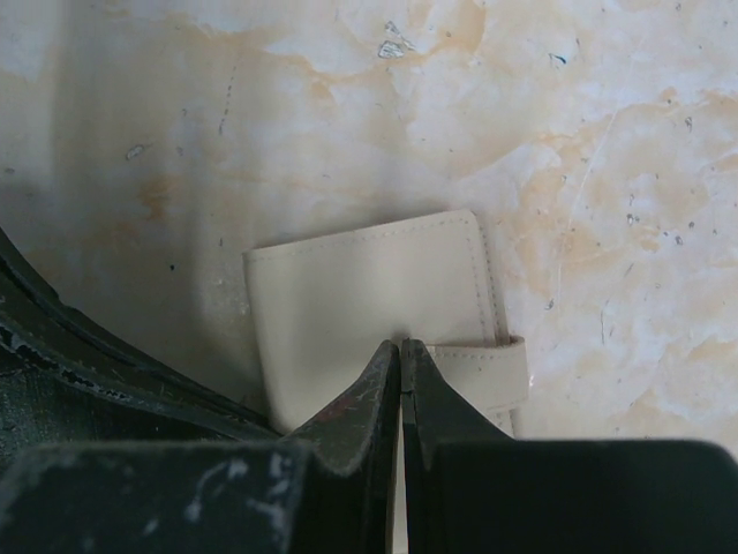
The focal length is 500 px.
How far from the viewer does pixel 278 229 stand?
0.163 metres

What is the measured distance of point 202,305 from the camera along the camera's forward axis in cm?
16.3

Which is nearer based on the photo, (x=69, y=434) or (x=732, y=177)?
(x=69, y=434)

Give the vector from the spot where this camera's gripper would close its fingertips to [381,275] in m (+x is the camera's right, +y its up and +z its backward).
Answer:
(-0.006, 0.022, -0.004)

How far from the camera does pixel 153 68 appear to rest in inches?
6.25

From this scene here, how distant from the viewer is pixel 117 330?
162 mm

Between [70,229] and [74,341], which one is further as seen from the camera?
[70,229]

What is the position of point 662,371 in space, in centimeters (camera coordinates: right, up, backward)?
(10.9, -3.5, -17.4)

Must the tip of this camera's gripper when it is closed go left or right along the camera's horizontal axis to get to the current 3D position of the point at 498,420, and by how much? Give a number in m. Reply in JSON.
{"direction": "right", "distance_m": 0.034}

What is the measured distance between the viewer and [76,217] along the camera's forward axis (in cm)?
16.0

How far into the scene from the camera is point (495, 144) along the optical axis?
16.6 cm

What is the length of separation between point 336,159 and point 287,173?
0.053 feet

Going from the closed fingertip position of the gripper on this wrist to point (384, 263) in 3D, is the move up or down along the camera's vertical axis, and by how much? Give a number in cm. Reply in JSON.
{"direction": "up", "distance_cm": 2.5}

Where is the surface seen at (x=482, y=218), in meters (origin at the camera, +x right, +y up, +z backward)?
(0.039, 0.020, -0.167)

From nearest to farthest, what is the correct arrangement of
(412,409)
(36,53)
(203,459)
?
(203,459), (412,409), (36,53)

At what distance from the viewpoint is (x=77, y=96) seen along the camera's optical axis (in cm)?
15.8

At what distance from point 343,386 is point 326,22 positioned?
0.377 feet

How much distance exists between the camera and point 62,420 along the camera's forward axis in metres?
0.111

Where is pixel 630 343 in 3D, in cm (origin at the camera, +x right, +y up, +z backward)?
(9.5, -2.4, -17.3)

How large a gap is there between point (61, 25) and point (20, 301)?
0.326 ft

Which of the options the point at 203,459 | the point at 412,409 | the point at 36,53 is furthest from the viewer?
the point at 36,53

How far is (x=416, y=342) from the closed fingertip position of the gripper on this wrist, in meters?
0.008

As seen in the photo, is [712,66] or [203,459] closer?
[203,459]

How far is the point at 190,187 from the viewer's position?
16.1 cm

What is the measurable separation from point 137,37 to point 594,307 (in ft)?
0.567

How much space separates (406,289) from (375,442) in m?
0.079

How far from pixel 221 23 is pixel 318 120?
0.135ft
